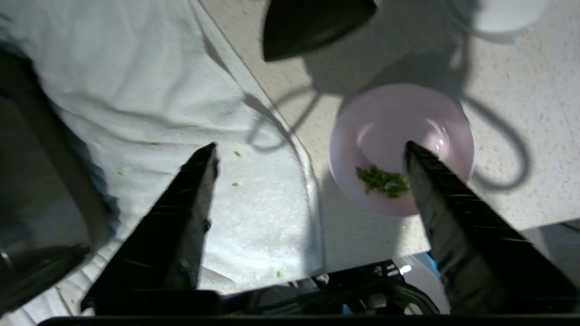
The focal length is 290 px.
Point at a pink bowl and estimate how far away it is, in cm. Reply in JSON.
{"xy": [389, 122], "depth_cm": 27.8}
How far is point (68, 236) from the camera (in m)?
0.362
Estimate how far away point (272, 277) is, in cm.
39.5
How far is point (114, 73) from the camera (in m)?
0.349
